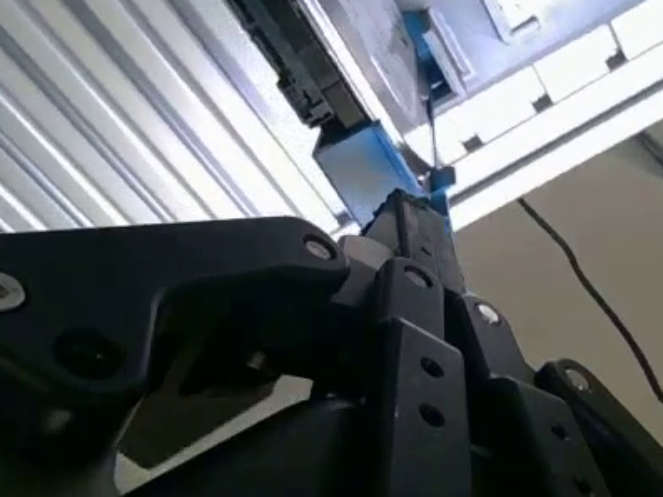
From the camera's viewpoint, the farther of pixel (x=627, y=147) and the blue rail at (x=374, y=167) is pixel (x=627, y=147).
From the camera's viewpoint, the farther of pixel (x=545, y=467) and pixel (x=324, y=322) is pixel (x=324, y=322).
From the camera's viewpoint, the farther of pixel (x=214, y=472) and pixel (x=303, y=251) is pixel (x=303, y=251).
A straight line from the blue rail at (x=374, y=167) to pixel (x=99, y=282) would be 0.099 m long.
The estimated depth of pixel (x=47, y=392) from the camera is 0.067 m.
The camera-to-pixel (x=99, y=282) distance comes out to 0.082 m.
